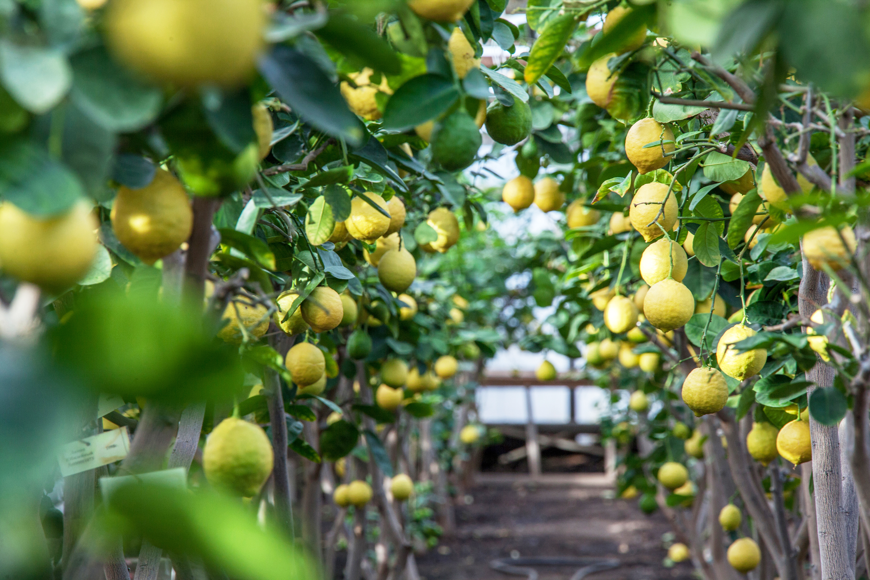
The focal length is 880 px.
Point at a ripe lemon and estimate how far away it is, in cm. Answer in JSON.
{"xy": [152, 217], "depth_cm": 83.2}
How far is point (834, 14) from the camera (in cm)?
74.0
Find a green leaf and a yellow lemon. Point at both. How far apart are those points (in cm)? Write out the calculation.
Green leaf: pixel (419, 102), depth ~ 92.0 cm
Yellow lemon: pixel (237, 457), depth ~ 90.0 cm
Difference in the image plane ~ 41.0 cm
Depth difference = 92.0 - 90.0 = 2.0 cm
Straight-line distance = sqrt(difference in the image plane**2 + depth difference**2) = sqrt(41.0**2 + 2.0**2) = 41.0 cm
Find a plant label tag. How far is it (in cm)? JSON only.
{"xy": [94, 451], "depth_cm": 103.6}
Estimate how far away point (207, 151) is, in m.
0.811
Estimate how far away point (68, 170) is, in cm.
74.2
